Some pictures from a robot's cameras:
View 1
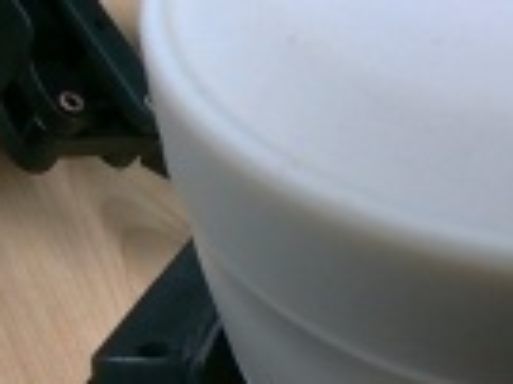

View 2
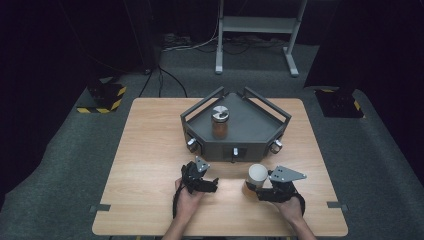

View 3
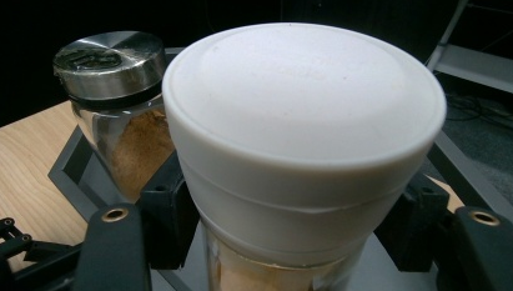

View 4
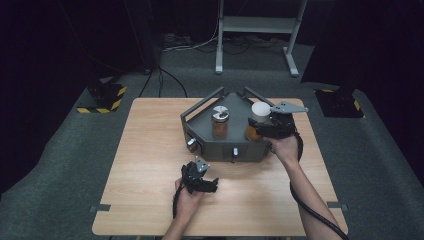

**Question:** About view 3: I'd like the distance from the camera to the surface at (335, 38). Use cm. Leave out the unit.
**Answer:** 7.1

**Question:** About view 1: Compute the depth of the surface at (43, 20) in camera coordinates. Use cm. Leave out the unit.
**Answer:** 14.4

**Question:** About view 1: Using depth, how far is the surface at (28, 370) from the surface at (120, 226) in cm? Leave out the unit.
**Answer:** 3.4

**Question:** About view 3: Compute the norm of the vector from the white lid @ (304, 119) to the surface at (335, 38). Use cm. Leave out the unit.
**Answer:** 3.4

